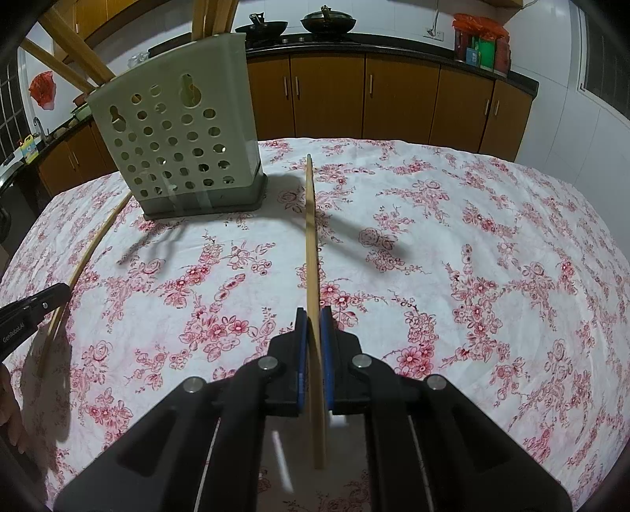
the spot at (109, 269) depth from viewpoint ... 0.163 m
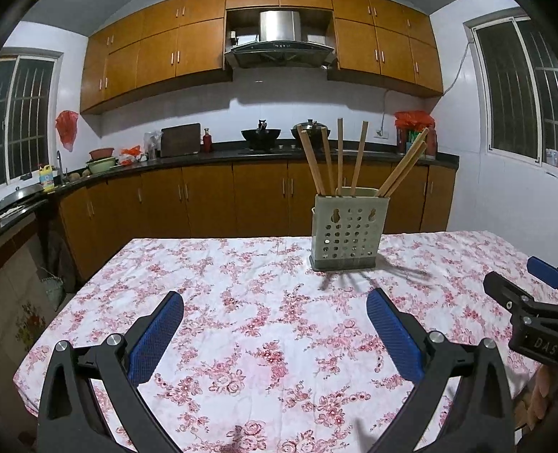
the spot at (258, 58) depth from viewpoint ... 1.423 m
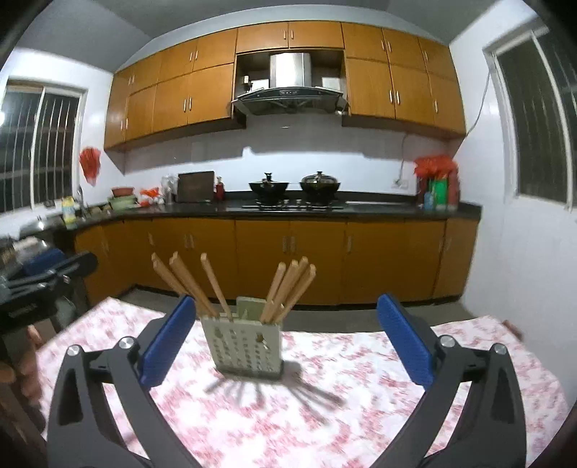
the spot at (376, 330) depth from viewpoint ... 1.338 m
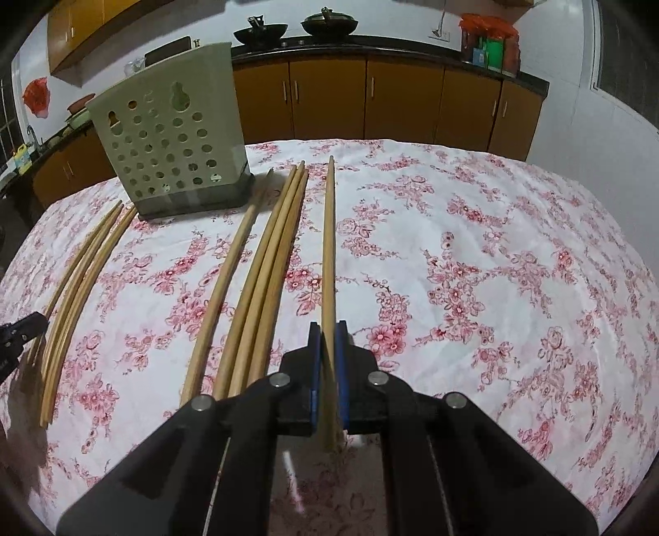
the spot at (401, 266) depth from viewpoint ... 0.164 m
